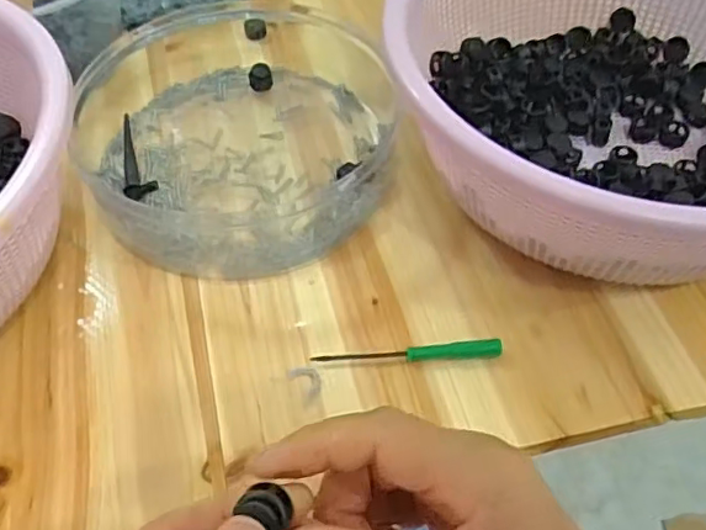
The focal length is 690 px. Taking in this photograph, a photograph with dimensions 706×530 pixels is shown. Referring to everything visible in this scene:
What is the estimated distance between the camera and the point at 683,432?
3.930 feet

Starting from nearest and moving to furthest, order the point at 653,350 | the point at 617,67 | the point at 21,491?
1. the point at 21,491
2. the point at 653,350
3. the point at 617,67

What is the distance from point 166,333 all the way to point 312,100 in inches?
7.93

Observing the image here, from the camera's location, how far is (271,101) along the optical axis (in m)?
0.487

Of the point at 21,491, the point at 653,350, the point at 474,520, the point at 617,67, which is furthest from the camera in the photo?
the point at 617,67

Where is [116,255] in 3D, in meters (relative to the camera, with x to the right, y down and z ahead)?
(-0.142, -0.006, 0.413)

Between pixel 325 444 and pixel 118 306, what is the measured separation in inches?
8.47

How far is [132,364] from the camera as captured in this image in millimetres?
368

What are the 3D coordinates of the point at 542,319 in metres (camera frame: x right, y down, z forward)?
(0.104, 0.030, 0.382)

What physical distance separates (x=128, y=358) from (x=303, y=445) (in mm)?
184

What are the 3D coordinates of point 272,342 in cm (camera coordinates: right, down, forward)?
(-4.3, 4.2, 37.4)

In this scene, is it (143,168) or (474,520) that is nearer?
(474,520)

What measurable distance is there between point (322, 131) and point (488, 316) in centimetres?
17.5

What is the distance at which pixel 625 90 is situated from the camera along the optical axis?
475 mm

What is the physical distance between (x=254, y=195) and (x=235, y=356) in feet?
0.368

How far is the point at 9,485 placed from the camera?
329 millimetres

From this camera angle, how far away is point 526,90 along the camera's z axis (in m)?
0.466

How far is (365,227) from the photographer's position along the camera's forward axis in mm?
422

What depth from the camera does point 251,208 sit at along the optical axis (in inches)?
16.77

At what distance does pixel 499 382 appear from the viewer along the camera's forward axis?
0.358 m

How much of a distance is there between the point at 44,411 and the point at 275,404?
0.118 m

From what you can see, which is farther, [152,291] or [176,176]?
[176,176]
